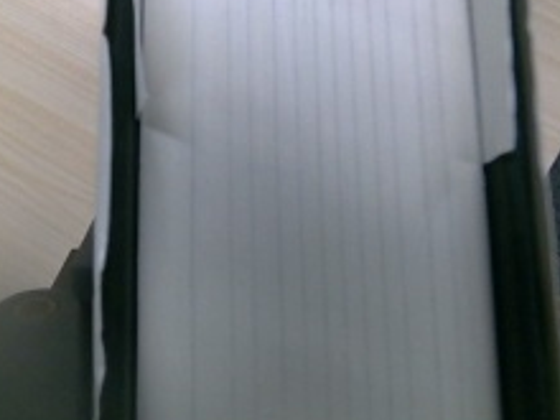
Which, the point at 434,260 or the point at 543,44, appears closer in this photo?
the point at 434,260

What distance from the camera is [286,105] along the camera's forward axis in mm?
66

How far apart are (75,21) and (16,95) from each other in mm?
50

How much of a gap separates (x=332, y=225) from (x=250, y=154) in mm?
13

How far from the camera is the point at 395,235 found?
0.216ft

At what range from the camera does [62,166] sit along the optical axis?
0.923 ft

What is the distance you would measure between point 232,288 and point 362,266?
1.5cm

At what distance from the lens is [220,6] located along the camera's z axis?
0.066 m

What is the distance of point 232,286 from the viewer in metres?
0.064

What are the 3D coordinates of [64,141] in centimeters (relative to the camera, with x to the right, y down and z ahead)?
(-11.4, -3.6, 28.0)

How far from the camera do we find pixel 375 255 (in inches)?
2.58

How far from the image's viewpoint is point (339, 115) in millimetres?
67

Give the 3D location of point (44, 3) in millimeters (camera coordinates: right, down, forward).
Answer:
(-124, -109, 273)

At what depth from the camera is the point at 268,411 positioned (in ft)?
0.208

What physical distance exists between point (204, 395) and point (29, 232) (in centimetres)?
25.3

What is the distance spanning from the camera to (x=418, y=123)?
0.220 ft

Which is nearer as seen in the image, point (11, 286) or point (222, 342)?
point (222, 342)

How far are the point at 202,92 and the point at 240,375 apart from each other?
0.033 metres

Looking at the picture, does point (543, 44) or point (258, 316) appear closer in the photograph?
point (258, 316)

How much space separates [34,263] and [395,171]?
0.865 ft

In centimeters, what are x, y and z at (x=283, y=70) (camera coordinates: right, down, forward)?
(0.0, -1.7, 6.6)
